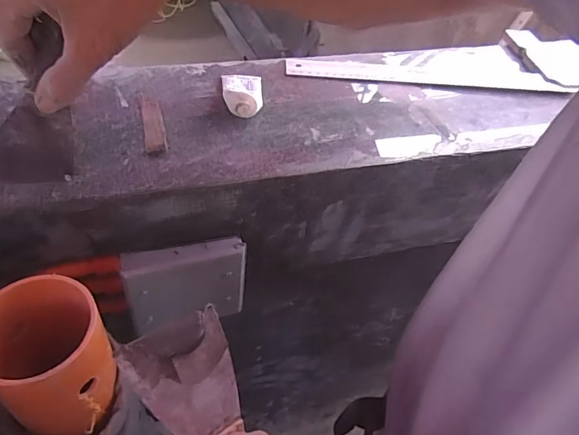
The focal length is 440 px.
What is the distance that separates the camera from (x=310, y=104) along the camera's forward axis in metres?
0.484

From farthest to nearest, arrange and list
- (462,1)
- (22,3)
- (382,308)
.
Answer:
(382,308) > (462,1) > (22,3)

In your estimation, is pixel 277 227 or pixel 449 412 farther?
pixel 277 227

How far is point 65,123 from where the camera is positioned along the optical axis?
1.030 ft

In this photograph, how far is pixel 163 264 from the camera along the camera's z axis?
0.394 meters

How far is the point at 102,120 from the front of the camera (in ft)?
1.383

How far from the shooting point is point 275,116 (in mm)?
459

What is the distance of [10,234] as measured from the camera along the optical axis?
339mm

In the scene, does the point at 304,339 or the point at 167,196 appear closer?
the point at 167,196

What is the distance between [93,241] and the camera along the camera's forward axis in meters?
0.373

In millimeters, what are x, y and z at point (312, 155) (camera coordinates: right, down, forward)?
(22, -59, 418)

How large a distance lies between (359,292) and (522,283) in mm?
455

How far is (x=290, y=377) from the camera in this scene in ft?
2.666

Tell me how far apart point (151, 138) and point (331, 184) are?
176 millimetres

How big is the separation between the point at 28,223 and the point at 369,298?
522mm

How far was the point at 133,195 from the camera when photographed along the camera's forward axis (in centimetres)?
35.2

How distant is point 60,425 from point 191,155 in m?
0.241

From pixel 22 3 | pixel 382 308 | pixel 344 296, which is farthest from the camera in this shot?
pixel 382 308

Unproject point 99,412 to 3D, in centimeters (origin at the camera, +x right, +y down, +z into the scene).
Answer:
(-14.3, 14.6, 31.8)

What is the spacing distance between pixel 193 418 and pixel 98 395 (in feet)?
0.294

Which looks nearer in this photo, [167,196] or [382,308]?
[167,196]

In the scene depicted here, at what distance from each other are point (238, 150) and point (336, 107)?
137 mm

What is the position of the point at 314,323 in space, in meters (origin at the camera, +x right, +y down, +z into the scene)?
(0.040, 0.173, 0.718)
